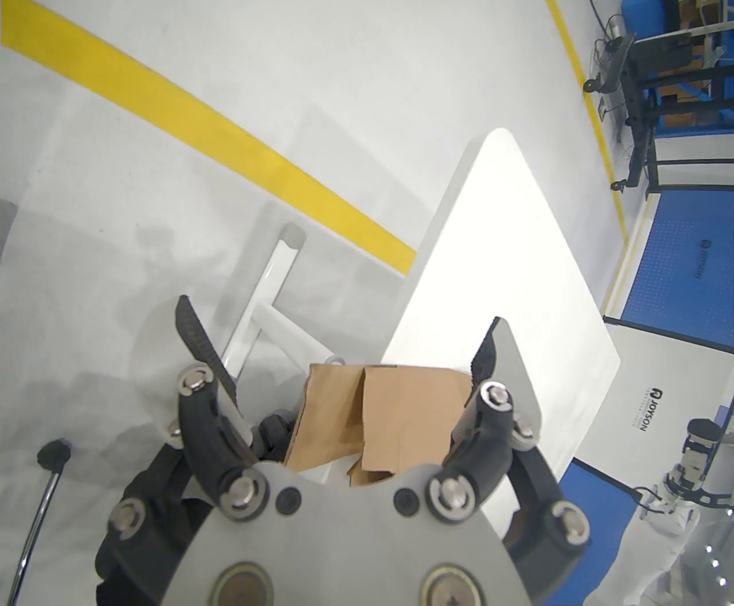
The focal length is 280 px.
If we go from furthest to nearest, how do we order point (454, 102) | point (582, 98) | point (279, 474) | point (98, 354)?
1. point (582, 98)
2. point (454, 102)
3. point (98, 354)
4. point (279, 474)

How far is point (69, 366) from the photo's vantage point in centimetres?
56.7

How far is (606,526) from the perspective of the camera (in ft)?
7.111

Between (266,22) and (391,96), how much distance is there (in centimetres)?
39.8

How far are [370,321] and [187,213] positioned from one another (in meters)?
0.653

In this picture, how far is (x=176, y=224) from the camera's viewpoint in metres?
0.622

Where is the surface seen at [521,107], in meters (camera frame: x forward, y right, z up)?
(1.190, 0.780, 0.915)

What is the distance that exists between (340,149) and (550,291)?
0.692 metres

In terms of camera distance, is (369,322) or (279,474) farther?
(369,322)

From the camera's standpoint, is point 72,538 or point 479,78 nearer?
point 72,538

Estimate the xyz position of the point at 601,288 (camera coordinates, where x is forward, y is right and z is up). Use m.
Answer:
(2.493, 2.386, 0.184)

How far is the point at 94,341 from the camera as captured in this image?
0.584 metres

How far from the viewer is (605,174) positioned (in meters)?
1.915

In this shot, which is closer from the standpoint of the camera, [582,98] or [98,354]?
[98,354]

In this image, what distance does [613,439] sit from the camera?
93.54 inches

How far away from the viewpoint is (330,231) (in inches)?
33.08

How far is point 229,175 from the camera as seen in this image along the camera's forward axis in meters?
0.656

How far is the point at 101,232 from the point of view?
0.549 metres

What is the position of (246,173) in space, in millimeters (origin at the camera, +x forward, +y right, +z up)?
(675, -259, 336)

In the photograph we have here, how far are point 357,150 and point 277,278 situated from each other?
0.456 m

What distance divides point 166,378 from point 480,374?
4.30 inches

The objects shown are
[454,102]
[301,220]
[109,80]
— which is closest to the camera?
[109,80]

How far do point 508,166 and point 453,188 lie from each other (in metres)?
0.065
